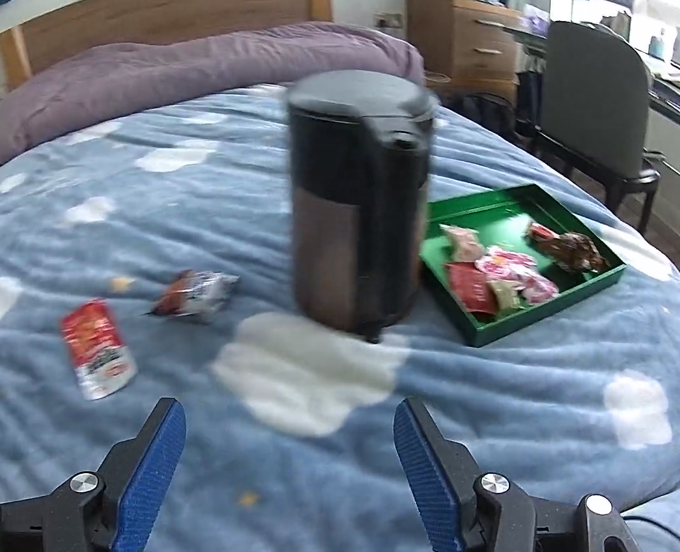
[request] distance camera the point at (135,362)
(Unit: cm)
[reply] 35.3 centimeters.
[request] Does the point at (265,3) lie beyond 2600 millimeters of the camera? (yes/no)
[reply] No.
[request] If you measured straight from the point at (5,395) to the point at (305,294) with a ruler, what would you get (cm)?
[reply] 36.8 centimeters.
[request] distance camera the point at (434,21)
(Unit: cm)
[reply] 161.9 centimeters.
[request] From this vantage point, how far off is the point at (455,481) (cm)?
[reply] 7.8 centimeters.
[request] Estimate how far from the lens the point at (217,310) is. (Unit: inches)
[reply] 16.1 inches.
